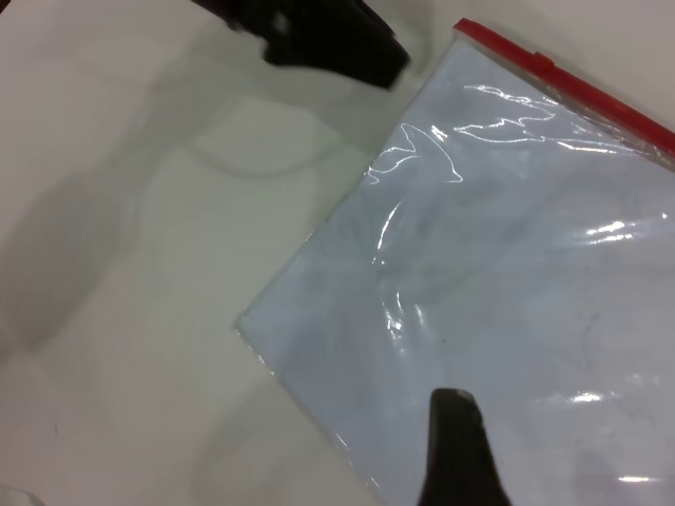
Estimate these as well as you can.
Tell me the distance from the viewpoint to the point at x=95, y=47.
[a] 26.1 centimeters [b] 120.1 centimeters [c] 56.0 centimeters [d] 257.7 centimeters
[c]
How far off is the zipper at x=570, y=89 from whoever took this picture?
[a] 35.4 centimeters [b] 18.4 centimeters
[a]
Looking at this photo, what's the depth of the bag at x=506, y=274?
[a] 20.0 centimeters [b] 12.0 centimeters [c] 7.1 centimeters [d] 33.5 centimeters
[d]
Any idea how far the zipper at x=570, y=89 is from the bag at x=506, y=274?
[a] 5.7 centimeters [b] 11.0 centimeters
[b]
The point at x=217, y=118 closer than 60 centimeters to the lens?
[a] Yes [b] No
[a]
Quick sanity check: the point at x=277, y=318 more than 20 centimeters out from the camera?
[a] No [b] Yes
[b]
